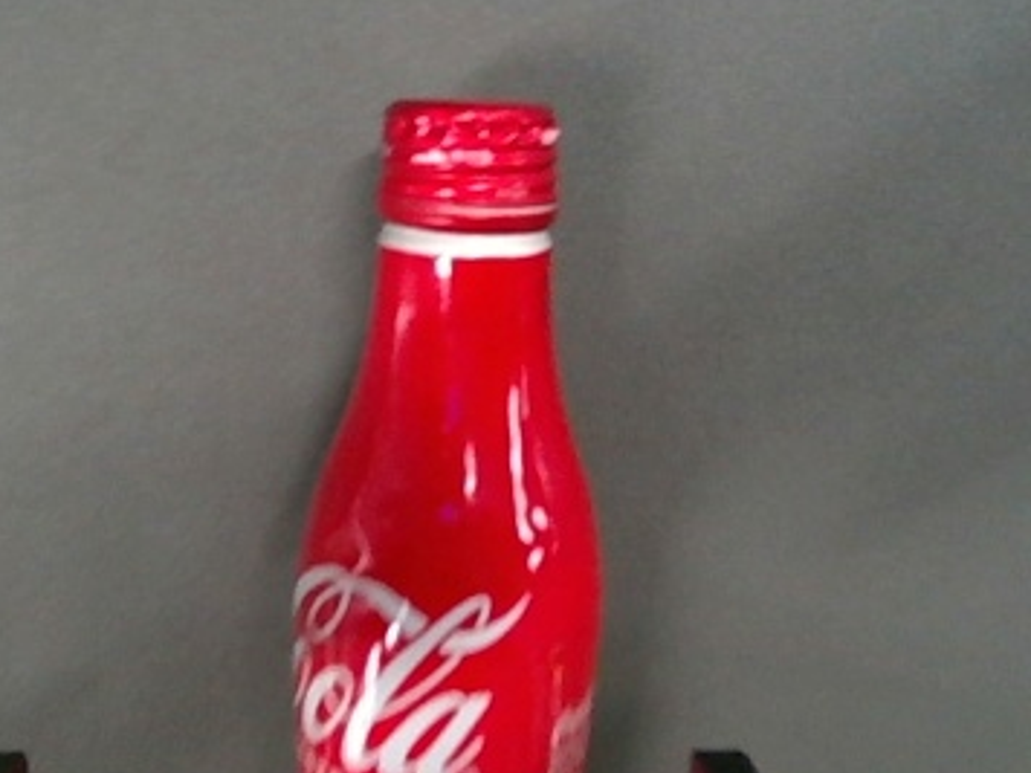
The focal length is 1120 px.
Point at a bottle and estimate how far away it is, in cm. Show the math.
Position in the image: (447, 583)
Edges: (296, 592), (598, 592)
Span in pixels = 598 - 296 = 302 px
Actual span ≈ 4.8 cm
Distance from the camera = focal length · actual span / span in pixels = 1120 · 4.8 / 302 = 17.8 cm
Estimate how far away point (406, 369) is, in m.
0.170
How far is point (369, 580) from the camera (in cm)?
16.8
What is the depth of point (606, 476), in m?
0.215
